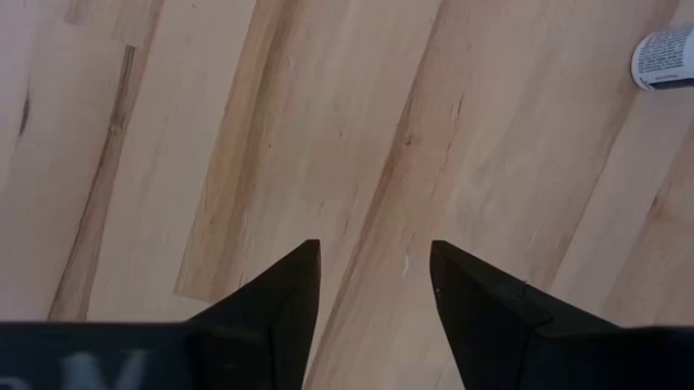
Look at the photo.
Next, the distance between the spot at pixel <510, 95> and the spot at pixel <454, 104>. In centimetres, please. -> About 3.5 centimetres
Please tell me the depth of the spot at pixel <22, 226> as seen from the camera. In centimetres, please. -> About 18.4 centimetres
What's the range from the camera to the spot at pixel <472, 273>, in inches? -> About 3.2 inches
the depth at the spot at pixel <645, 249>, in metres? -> About 0.242 metres
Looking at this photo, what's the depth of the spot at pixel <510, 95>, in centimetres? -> About 20.7 centimetres
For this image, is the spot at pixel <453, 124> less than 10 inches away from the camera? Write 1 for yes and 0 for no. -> 1
